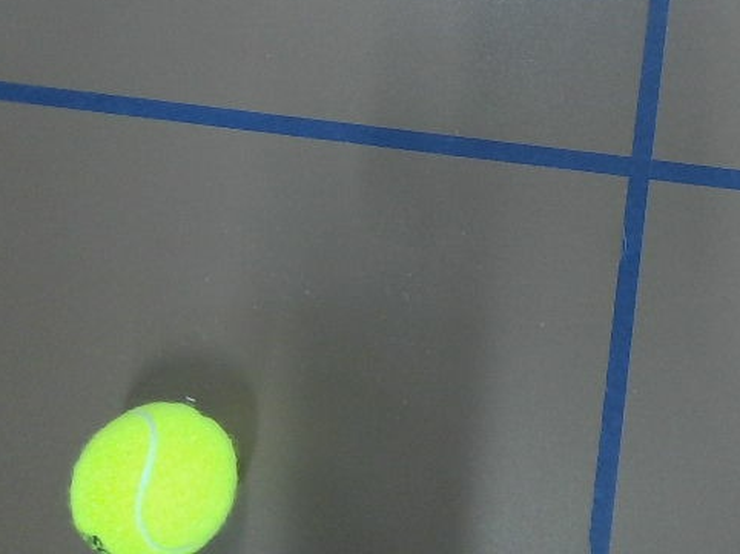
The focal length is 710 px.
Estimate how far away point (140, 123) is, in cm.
37.2
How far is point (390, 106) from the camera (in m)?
0.37
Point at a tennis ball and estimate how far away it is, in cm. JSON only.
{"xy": [154, 490], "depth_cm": 29.3}
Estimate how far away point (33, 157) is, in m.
0.37
